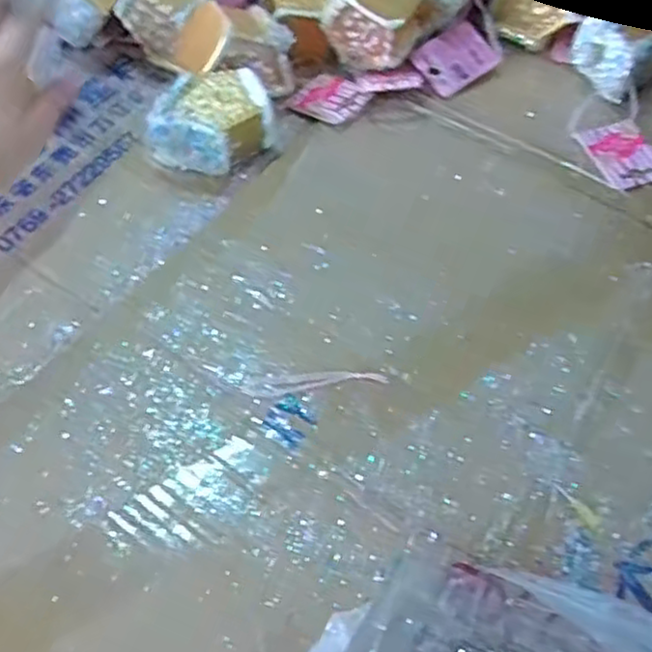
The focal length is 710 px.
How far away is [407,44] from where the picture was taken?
1.782 feet

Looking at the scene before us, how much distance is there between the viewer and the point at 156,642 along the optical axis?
33.7cm

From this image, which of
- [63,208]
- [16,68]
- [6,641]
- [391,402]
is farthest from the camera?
[63,208]

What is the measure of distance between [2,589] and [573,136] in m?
0.471

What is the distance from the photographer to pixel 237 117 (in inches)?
19.41

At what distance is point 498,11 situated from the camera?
0.567 meters

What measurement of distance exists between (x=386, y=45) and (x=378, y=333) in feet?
0.759

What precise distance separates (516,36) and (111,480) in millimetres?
461

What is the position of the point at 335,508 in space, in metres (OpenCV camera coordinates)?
(0.005, 0.098, 0.376)

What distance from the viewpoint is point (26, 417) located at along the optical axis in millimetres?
409

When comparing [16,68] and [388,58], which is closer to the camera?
[16,68]

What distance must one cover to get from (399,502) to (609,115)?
341 mm

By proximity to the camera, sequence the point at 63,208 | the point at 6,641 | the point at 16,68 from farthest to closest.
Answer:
the point at 63,208 → the point at 16,68 → the point at 6,641

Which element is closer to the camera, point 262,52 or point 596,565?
point 596,565

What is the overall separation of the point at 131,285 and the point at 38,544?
0.563 ft

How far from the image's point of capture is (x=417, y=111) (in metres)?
0.541

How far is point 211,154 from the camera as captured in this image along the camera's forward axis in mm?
496

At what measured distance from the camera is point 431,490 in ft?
1.252

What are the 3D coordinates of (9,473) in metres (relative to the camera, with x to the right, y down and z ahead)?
(-0.174, 0.081, 0.386)

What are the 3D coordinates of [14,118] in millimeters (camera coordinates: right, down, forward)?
(-202, -135, 459)

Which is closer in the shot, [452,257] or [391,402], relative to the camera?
[391,402]

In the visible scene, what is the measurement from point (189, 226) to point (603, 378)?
0.926 ft

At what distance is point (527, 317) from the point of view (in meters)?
0.441
